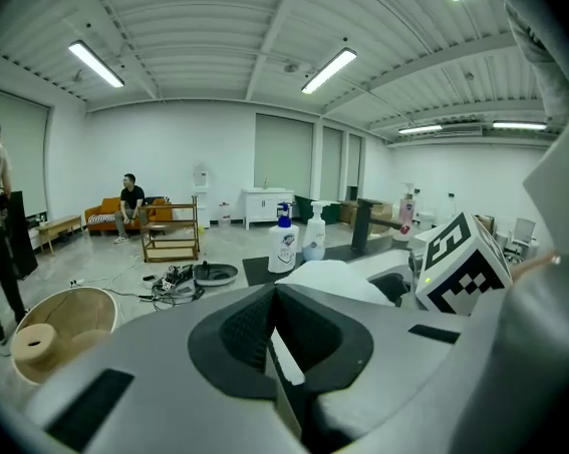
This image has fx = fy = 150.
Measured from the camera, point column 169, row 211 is 2.58 m away.
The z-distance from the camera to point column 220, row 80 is 1.94 m.
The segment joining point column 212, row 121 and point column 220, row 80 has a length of 0.87 m.
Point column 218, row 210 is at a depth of 3.15 m.
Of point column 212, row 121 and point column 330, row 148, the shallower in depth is point column 212, row 121.
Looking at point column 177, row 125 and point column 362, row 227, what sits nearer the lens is point column 362, row 227.
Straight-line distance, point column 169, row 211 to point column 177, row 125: 1.83 m.
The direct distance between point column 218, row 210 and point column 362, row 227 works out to 3.18 m.
